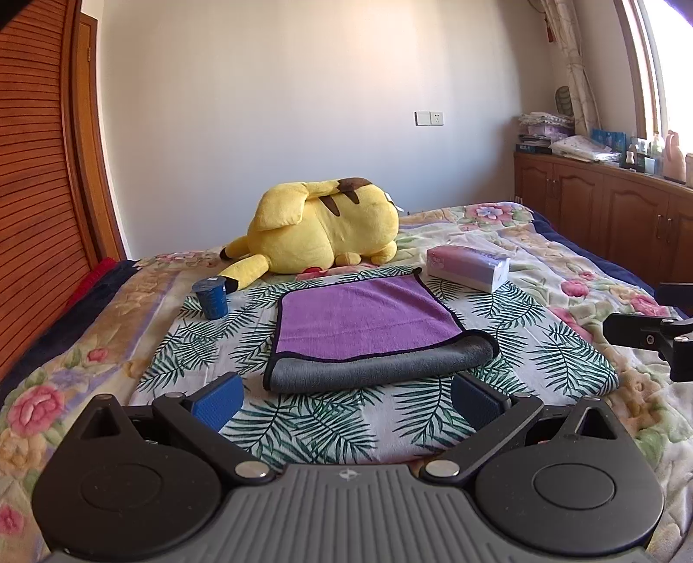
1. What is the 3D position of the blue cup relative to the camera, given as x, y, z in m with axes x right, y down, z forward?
[-0.255, -0.006, 0.559]
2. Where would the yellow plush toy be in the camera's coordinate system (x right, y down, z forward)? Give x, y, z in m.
[-0.062, -0.162, 0.779]
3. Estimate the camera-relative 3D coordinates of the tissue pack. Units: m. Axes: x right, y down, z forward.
[0.226, -0.065, 0.590]
